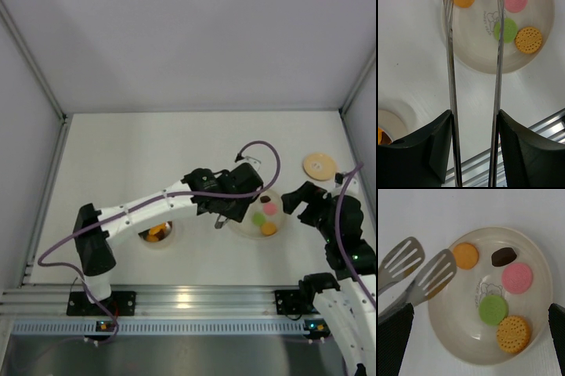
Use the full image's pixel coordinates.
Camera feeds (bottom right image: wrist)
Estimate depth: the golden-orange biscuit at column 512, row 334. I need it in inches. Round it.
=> approximately 12 inches
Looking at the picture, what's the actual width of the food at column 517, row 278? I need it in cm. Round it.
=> approximately 5 centimetres
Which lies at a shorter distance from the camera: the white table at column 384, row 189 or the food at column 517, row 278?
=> the food
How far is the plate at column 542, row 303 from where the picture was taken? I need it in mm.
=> approximately 304 millimetres
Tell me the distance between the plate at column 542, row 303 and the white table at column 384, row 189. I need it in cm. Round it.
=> approximately 45 centimetres
